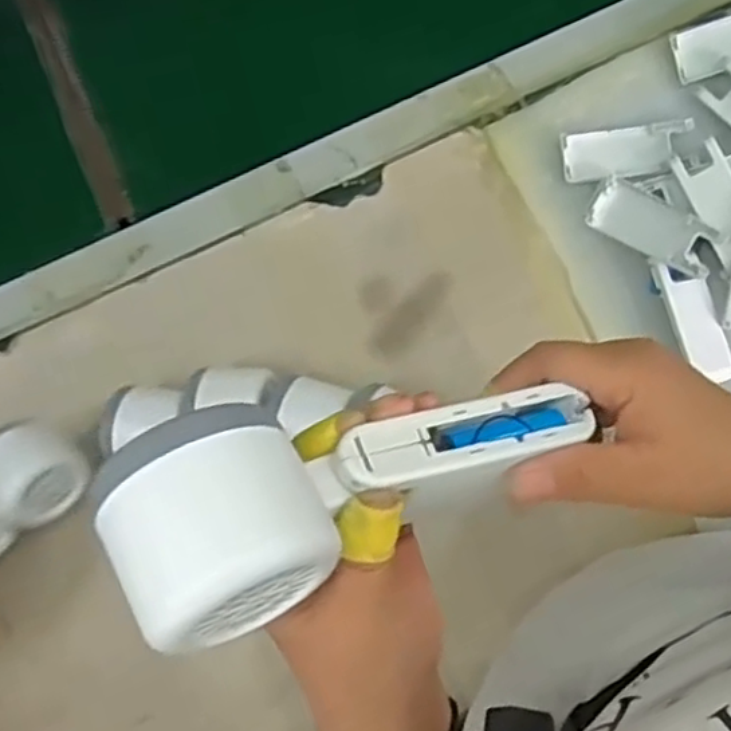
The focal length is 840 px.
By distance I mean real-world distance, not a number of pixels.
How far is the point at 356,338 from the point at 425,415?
37.0 centimetres

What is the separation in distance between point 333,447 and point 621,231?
1.277ft

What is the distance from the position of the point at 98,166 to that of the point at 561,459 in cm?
54.5

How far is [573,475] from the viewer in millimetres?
305

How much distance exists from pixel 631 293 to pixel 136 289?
1.252 feet

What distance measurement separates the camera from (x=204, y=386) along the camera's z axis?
633 mm

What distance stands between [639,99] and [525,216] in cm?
13.1

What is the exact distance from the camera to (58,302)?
719mm

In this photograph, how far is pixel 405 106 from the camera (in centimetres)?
67.3

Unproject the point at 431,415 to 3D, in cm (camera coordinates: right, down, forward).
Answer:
(2.5, 1.7, 30.0)

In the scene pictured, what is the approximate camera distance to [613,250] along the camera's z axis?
60.4 cm

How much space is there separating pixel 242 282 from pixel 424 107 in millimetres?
199

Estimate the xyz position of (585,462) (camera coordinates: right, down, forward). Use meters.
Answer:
(0.083, 0.036, 0.306)

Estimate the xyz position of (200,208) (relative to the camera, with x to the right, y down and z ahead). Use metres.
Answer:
(-0.122, -0.127, 0.704)

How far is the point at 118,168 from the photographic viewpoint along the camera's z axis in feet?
2.378

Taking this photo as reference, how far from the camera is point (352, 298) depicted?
67.1 centimetres

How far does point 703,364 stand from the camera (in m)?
0.582

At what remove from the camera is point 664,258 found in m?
0.577
